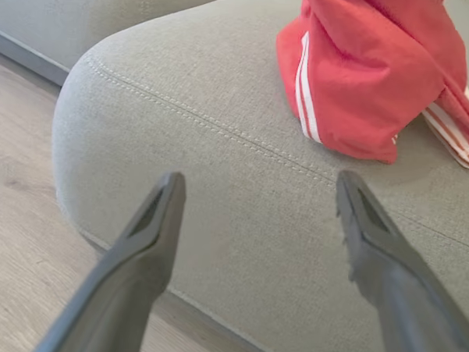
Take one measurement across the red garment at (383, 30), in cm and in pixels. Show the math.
Physical span: about 15.2 cm
Opposite edges: (277, 48), (449, 20)
Span in pixels = sqrt((449 - 277)^2 + (48 - 20)^2) = 174 px
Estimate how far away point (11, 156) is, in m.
0.680
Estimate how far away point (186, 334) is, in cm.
50.7
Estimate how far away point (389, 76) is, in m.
0.266
